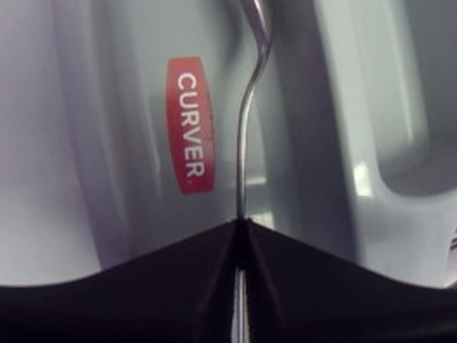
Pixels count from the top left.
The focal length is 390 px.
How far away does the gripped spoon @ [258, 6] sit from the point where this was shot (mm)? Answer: Measured from the camera, the gripped spoon @ [258, 6] is 110mm away.
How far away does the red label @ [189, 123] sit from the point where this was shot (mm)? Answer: Measured from the camera, the red label @ [189, 123] is 126mm away.
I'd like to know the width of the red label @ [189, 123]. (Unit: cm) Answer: The width across the red label @ [189, 123] works out to 1.5cm.
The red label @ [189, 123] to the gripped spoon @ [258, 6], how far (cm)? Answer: The direct distance between the red label @ [189, 123] and the gripped spoon @ [258, 6] works out to 4.3cm.
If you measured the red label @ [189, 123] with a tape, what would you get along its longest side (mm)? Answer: The longest visible dimension of the red label @ [189, 123] is 44mm.
